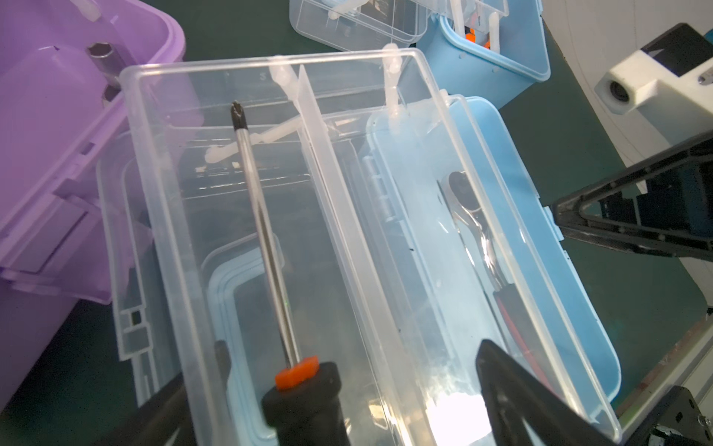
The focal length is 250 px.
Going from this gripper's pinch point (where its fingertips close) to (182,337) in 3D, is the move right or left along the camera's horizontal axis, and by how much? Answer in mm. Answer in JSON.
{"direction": "left", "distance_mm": 53}

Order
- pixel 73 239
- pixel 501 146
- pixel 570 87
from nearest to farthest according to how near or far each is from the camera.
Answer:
pixel 73 239 → pixel 501 146 → pixel 570 87

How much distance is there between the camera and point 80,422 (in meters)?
0.154

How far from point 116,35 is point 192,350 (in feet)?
0.705

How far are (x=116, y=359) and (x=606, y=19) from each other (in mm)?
788

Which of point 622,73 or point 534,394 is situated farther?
point 622,73

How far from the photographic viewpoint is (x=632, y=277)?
35.7 centimetres

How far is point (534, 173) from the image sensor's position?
1.139ft

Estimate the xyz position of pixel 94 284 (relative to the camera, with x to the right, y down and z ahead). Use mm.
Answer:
(-165, 39, 158)

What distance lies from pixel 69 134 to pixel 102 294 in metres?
0.122

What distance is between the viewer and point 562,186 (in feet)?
1.181

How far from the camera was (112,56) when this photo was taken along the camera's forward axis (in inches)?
6.81

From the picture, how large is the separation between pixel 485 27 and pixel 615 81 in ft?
0.460

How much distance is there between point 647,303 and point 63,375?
62.8cm

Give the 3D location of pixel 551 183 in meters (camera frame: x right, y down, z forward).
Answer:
(0.280, -0.046, 0.354)

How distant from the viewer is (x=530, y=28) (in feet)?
1.081

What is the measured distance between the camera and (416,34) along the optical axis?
0.923 ft

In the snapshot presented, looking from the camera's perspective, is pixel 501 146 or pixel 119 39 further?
pixel 501 146

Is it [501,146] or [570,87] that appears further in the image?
[570,87]

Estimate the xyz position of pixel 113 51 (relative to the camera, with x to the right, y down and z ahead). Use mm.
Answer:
(-169, -109, 174)

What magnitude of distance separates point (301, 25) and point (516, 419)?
0.346 metres

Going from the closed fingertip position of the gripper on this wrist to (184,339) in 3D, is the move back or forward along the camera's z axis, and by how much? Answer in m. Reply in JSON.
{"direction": "back", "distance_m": 0.020}

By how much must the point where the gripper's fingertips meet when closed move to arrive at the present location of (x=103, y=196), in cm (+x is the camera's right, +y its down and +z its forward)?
(-13.2, -6.1, 3.5)

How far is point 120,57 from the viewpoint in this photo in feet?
0.585

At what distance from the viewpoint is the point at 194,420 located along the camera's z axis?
0.070 meters

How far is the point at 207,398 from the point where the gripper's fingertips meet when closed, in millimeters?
49

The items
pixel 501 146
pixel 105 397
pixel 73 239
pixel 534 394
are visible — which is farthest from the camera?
pixel 501 146
